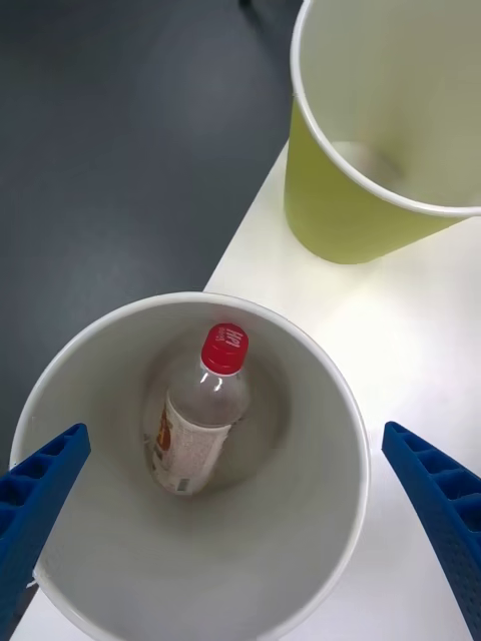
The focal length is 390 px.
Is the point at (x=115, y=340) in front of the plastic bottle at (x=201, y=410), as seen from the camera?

Yep

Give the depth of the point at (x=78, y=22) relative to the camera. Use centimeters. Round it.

The depth is 126 cm.

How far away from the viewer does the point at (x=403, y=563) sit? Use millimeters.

The camera is 439 mm from the point at (x=403, y=563).

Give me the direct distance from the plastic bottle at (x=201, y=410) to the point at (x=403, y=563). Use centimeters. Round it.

Best guess: 32 cm.

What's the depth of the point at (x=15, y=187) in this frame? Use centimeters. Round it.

Close to 120 cm.

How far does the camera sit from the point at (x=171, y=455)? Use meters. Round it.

0.35 m from the camera.

